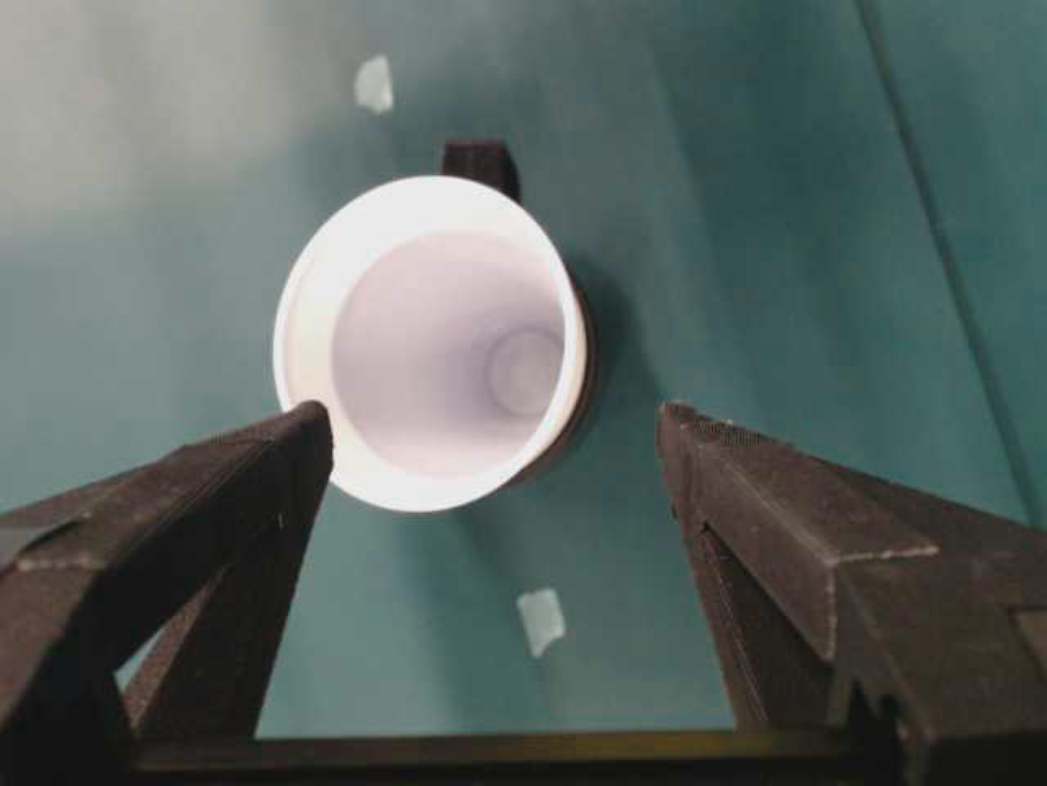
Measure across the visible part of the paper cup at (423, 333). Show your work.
Real size ≈ 7.9 cm
Endpoints: (350, 202), (508, 484)
Apparent size = sqrt((508 - 350)^2 + (484 - 202)^2) = 323 px
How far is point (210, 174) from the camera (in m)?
0.35
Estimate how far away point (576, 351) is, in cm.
24.8
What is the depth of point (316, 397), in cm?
26.2
